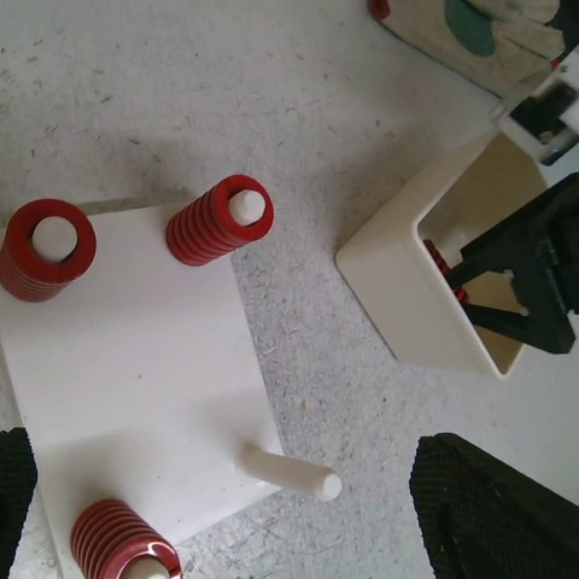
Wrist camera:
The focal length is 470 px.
If the jaws kept going straight ahead, would they pass within 36 mm of the smaller red spring @ (111, 537)?
(1) Yes (2) No
Answer: (2)
What is the depth gap between the gripper fingertips and the smaller red spring @ (111, 537), along the approach direction only?
(1) 25 mm (2) 41 mm
Answer: (2)
